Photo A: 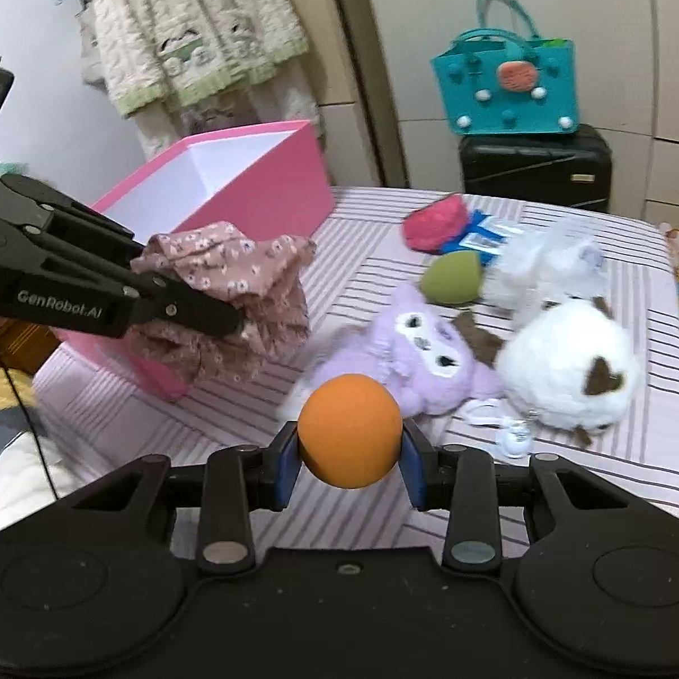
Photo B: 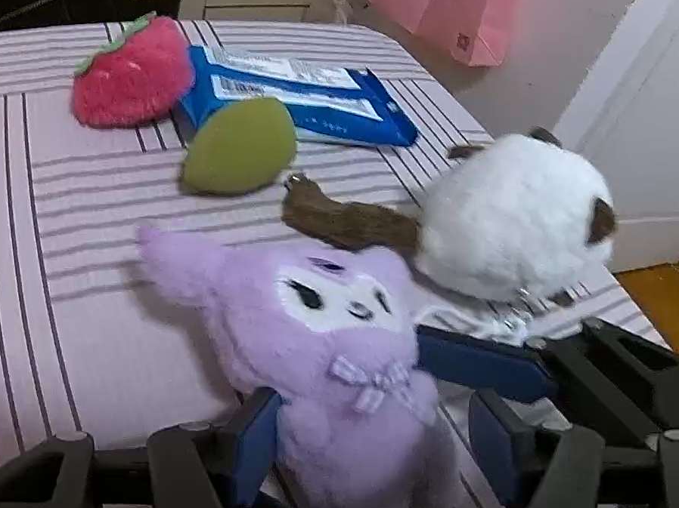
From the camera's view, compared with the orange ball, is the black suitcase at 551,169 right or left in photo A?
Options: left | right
right
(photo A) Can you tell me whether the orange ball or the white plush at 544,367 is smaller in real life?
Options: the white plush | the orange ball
the orange ball
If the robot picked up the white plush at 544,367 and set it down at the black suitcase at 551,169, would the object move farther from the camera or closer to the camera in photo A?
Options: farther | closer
farther
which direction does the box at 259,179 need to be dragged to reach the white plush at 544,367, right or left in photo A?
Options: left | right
right
